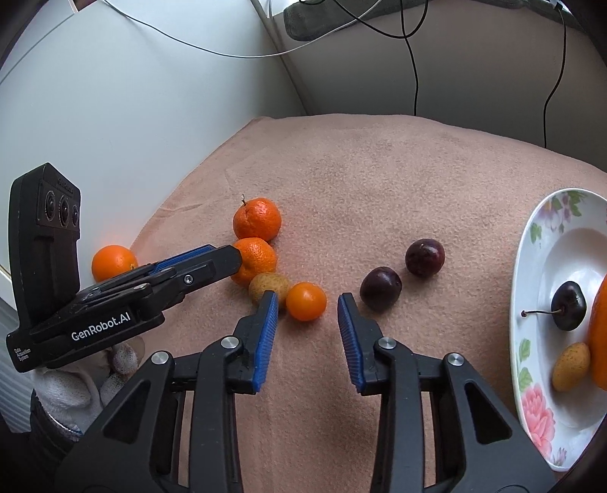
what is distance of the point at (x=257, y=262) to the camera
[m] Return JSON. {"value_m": 0.157}
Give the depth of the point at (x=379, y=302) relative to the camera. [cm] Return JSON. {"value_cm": 12.0}
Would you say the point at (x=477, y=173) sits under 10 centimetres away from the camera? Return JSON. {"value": false}
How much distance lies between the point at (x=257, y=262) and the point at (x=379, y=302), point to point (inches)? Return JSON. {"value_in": 3.3}
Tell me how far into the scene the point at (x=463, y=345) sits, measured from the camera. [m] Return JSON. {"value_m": 0.095}
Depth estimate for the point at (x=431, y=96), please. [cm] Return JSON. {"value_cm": 28.6}
